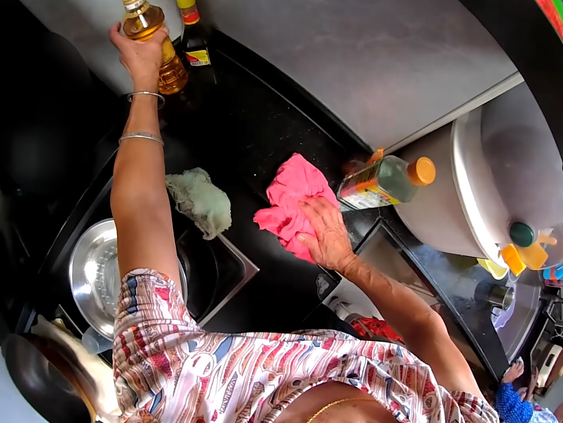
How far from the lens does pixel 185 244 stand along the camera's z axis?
45.6 centimetres

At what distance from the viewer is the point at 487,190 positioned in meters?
0.24

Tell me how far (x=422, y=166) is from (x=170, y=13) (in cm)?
55.0

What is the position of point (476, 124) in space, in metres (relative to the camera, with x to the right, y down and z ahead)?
(0.265, -0.111, 0.235)

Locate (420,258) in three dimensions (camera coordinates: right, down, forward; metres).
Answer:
(0.322, 0.108, 0.498)

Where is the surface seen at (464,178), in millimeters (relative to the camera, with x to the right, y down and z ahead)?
(231, -39, 244)

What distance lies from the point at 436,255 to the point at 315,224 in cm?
33.5

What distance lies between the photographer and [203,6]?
0.36m

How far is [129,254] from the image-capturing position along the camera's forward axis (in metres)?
0.21

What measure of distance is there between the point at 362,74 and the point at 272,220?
285 millimetres

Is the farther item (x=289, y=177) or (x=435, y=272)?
(x=435, y=272)

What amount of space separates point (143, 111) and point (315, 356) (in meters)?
0.36

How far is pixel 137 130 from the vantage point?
26.6 cm

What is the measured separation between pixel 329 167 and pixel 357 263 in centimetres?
19.7

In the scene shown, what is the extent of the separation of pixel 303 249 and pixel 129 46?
451 mm

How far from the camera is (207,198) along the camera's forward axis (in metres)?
0.41

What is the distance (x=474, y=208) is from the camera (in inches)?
9.60

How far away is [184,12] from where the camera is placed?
30.6 cm

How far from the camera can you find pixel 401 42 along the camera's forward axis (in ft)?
0.66

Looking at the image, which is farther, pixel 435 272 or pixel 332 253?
pixel 435 272
